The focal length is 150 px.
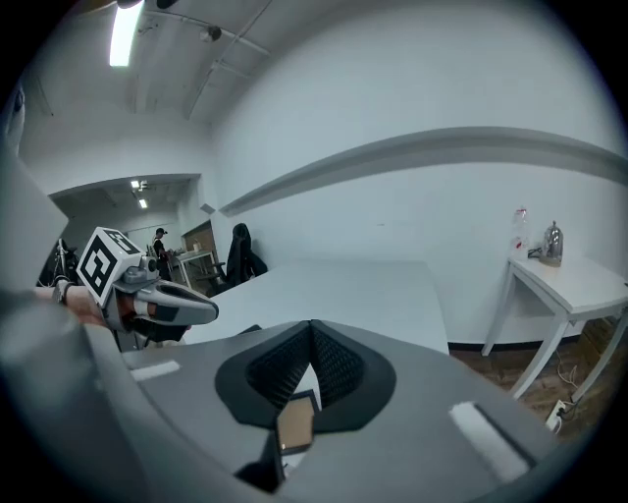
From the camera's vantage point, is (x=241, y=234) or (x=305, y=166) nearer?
(x=305, y=166)

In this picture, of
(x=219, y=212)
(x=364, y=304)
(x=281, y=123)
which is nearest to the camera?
(x=364, y=304)

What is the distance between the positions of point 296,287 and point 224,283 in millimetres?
1199

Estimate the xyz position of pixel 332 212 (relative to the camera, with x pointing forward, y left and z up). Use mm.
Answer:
(1136, -139, 289)

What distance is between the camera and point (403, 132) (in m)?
0.587

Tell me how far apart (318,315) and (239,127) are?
2138 mm

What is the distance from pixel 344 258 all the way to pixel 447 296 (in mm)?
782

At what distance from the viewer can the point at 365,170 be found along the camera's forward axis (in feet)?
2.969

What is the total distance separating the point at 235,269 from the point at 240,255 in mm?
168

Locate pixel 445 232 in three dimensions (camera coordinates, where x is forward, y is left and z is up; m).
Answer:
(0.699, -0.775, 0.101)

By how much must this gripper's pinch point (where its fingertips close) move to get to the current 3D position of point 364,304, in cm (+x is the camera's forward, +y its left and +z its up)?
(41.4, -19.5, -15.2)

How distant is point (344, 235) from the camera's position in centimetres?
111.1

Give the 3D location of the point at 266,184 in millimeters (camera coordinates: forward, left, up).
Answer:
(1319, 463, 628)

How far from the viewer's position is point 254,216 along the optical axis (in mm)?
1775

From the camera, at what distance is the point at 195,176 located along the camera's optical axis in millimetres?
1934

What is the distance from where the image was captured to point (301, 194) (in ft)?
4.166

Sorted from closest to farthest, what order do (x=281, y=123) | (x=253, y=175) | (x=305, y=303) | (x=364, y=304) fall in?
(x=364, y=304) → (x=305, y=303) → (x=281, y=123) → (x=253, y=175)

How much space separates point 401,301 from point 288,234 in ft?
3.929

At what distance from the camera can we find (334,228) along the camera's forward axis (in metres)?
1.156

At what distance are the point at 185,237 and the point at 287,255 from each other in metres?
6.000

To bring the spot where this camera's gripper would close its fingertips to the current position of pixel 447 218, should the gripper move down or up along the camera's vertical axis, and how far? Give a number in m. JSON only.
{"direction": "up", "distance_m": 0.232}

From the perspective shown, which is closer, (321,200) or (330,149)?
(330,149)

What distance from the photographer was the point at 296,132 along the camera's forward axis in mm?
968

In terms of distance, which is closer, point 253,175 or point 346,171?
point 346,171

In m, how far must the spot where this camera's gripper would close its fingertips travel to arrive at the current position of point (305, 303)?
0.513

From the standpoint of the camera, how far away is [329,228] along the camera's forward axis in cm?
118.2

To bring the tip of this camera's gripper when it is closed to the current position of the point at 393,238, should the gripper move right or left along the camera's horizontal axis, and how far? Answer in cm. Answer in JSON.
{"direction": "right", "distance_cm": 52.9}
